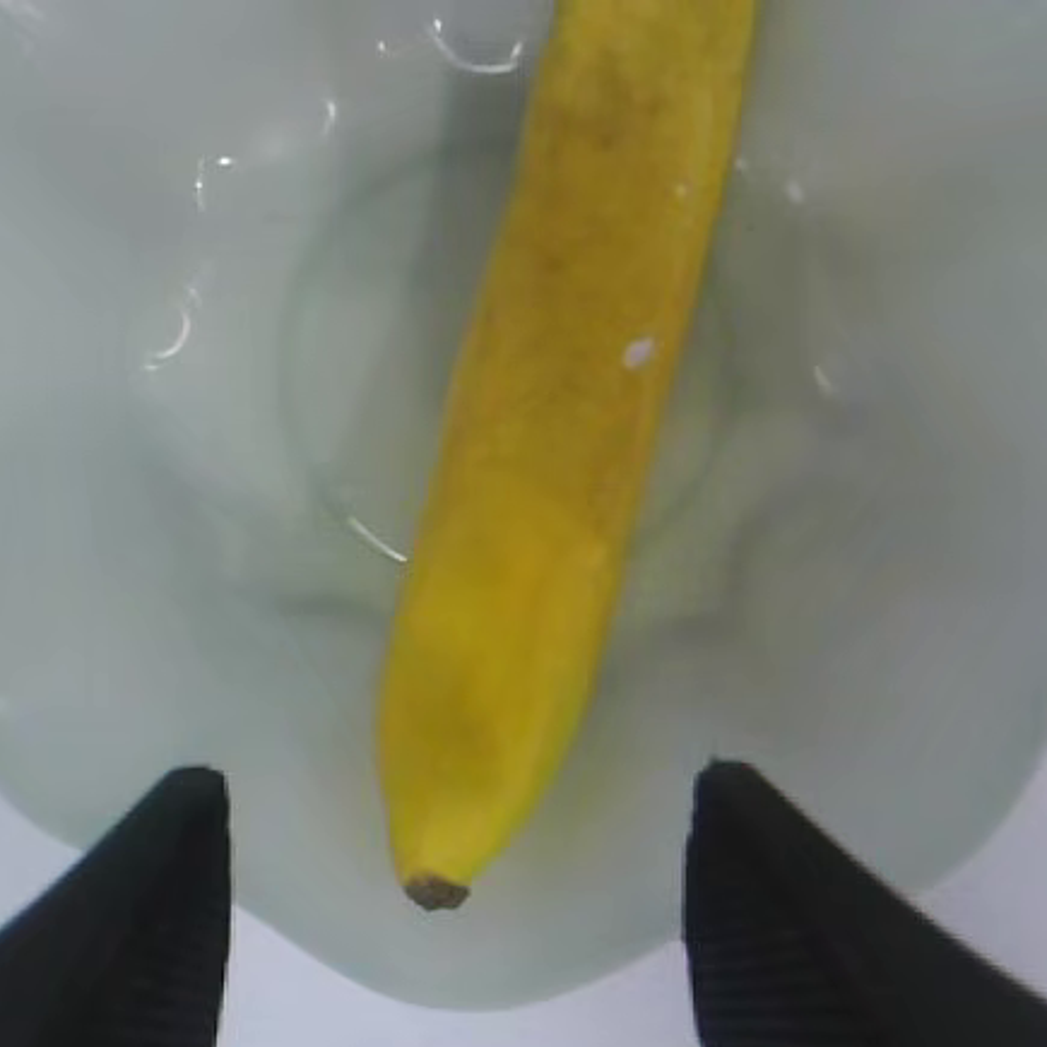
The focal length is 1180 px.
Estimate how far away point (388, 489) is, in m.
0.230
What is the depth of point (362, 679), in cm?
22.4
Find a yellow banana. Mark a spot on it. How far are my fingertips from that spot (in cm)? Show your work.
Where the fingertips would meet: pixel (455, 849), depth ~ 12.0 cm
Yellow banana: pixel (569, 355), depth ~ 18.9 cm
Ahead = object depth - fingertip depth = 18.9 - 12.0 = 6.9 cm
Right of the fingertips ~ 1.9 cm
Down from the fingertips ~ -6.1 cm
Total distance = sqrt(ahead**2 + right**2 + down**2) = sqrt(6.9**2 + 1.9**2 + (-6.1)**2) = 9.4 cm
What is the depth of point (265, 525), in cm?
22.9
